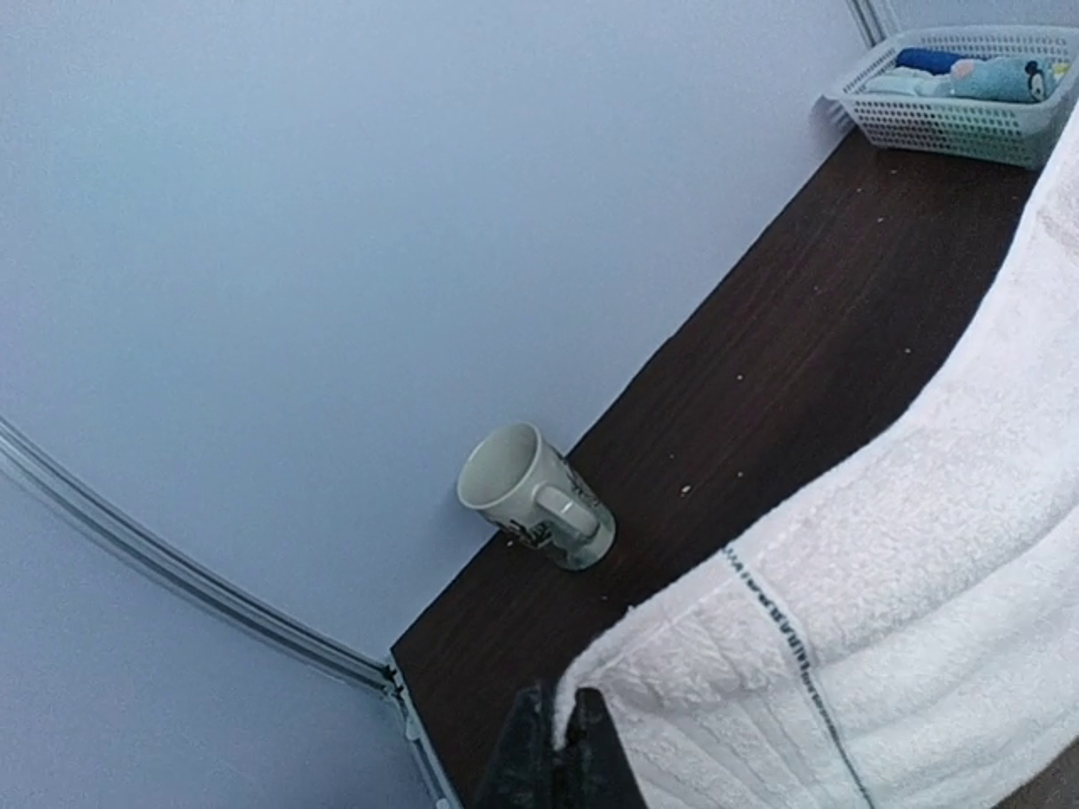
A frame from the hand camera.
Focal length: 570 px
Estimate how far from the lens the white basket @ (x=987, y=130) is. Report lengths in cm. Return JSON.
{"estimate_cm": 46}
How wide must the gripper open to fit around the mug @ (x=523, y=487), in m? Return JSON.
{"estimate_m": 0.08}
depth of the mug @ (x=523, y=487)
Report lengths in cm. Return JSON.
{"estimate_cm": 45}
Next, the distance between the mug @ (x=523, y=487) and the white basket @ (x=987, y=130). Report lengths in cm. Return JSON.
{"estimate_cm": 65}
